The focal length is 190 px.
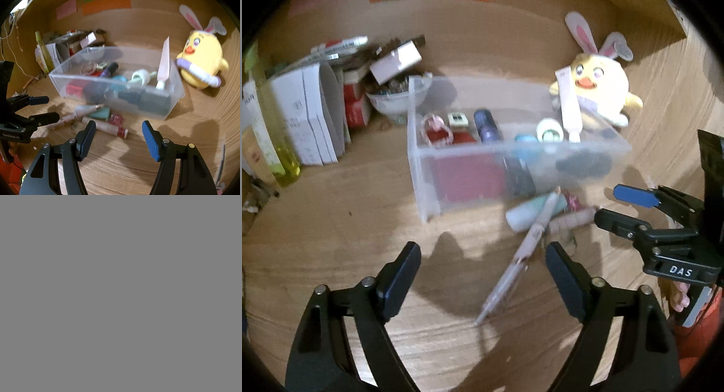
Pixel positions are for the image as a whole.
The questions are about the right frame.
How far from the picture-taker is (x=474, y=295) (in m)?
0.126

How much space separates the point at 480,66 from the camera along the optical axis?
30.0 centimetres

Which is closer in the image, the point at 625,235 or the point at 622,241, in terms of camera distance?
the point at 625,235

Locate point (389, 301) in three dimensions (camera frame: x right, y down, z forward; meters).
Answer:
(-0.040, 0.045, 0.061)

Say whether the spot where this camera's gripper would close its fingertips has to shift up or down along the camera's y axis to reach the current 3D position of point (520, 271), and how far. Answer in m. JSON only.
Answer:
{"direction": "down", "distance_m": 0.028}

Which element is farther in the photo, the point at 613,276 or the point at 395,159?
the point at 395,159

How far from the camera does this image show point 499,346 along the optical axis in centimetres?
10.1

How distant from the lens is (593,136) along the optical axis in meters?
0.240

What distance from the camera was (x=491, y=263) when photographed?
145 mm

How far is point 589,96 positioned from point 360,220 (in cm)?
40.3

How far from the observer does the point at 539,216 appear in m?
0.158

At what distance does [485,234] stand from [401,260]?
8.8 centimetres

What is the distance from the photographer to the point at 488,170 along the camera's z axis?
0.134m

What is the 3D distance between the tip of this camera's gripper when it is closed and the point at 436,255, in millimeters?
41

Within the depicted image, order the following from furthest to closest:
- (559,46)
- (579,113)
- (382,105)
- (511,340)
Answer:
(559,46), (579,113), (382,105), (511,340)

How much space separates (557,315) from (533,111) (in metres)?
0.296

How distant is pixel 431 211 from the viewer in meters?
0.154

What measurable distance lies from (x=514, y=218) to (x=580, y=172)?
96mm

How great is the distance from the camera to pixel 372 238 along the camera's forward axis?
138mm

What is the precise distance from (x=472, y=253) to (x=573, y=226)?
10.3 centimetres

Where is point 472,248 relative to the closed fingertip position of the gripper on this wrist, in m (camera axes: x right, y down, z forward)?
(-0.009, 0.009, 0.020)

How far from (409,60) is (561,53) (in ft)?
1.090

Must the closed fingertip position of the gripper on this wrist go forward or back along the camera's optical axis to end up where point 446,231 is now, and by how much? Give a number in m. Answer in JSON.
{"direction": "forward", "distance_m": 0.026}

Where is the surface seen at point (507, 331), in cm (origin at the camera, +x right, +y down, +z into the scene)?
(1.8, 10.1, 11.0)

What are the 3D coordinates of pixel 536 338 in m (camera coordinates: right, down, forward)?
(0.041, 0.109, 0.107)

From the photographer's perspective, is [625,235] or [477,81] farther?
[477,81]

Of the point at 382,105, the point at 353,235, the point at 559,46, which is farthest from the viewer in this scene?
the point at 559,46
